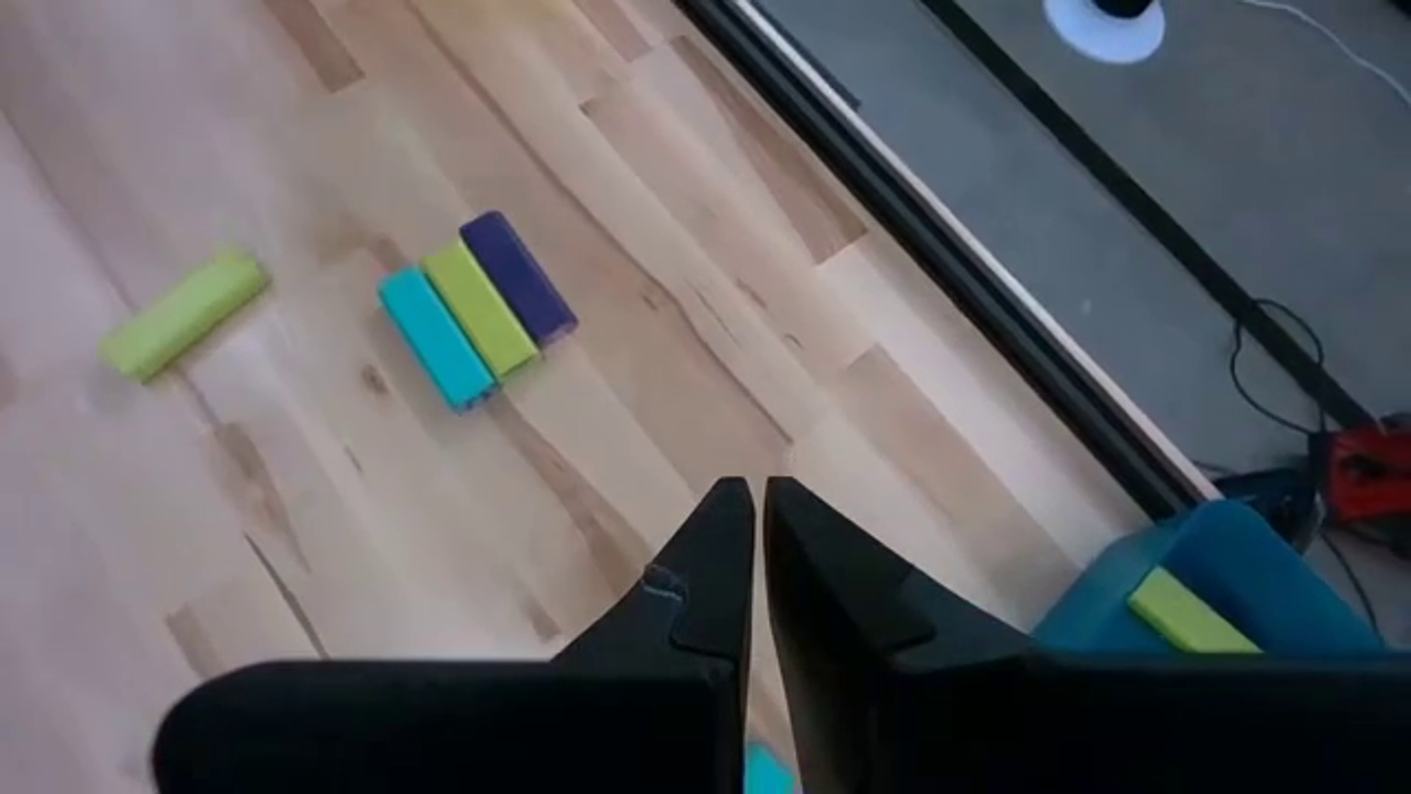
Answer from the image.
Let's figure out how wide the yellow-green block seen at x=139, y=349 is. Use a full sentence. The yellow-green block seen at x=139, y=349 has a width of 0.027 m.
